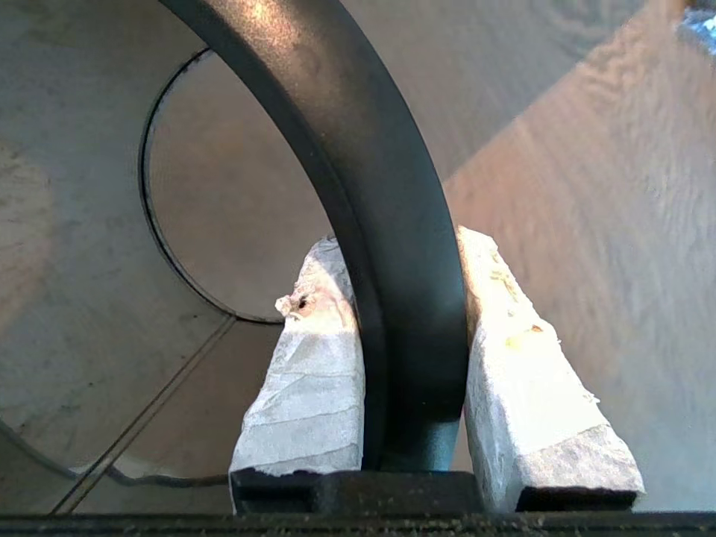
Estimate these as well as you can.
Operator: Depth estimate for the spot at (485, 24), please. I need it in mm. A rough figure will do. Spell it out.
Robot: six hundred thirty-eight millimetres
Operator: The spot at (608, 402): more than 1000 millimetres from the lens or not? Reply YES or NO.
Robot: NO
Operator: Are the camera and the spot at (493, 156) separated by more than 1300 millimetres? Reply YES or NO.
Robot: NO
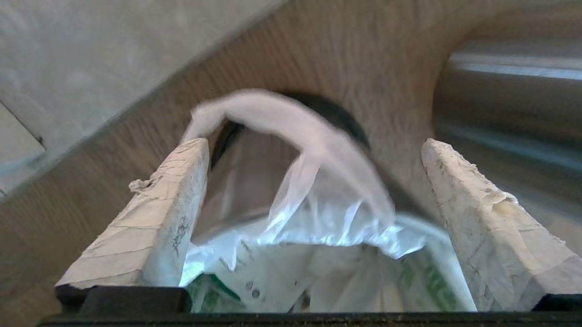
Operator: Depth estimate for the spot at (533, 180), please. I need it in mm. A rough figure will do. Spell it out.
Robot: three hundred thirty-one millimetres
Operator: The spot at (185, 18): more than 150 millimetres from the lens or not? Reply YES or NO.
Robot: YES
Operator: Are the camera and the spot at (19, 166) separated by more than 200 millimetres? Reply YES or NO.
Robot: YES
